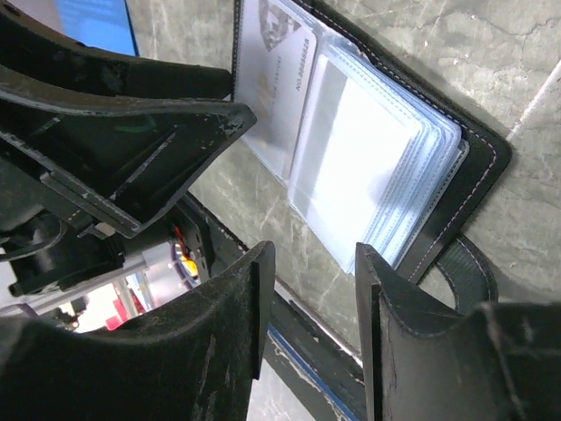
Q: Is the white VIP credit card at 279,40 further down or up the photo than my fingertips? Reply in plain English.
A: The white VIP credit card at 279,40 is further up in the photo.
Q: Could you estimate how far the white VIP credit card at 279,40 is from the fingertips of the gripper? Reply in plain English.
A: approx 3.8 inches
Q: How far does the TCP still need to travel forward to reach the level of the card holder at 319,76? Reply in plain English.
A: Around 2.5 inches to go.
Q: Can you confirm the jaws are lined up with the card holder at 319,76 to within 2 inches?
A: yes
